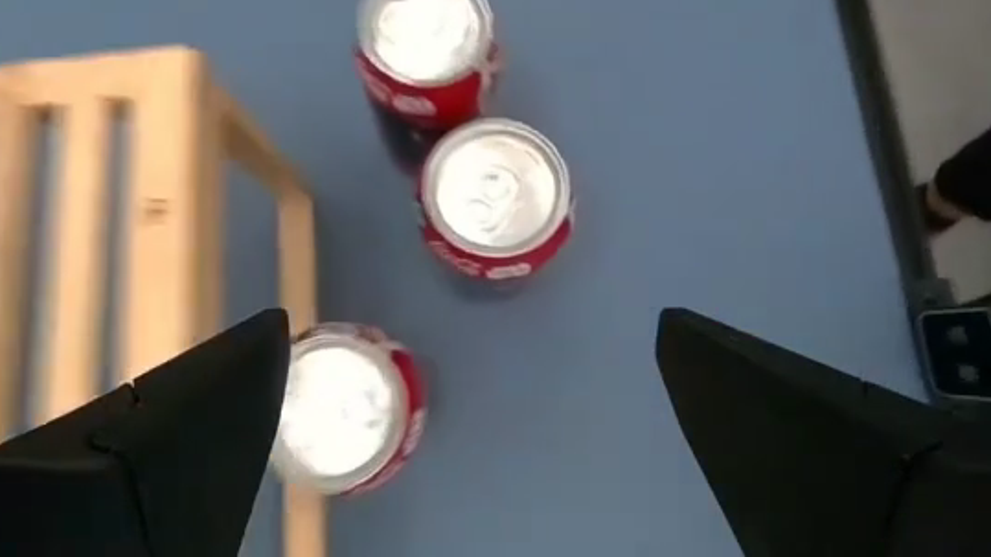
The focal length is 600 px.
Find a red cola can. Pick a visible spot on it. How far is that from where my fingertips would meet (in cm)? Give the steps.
Where the fingertips would meet: pixel (474, 337), depth ≈ 11.0 cm
Red cola can: pixel (427, 50), depth ≈ 24.2 cm
Forward = object depth - fingertip depth = 24.2 - 11.0 = 13.2 cm
Right of the fingertips ≈ -0.7 cm
Down from the fingertips ≈ -9.3 cm
Distance = √(forward² + right² + down²) = √(13.2² + (-0.7)² + (-9.3)²) = 16.2 cm
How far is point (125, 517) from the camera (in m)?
0.058
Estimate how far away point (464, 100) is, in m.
0.255
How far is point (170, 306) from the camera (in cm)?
17.6
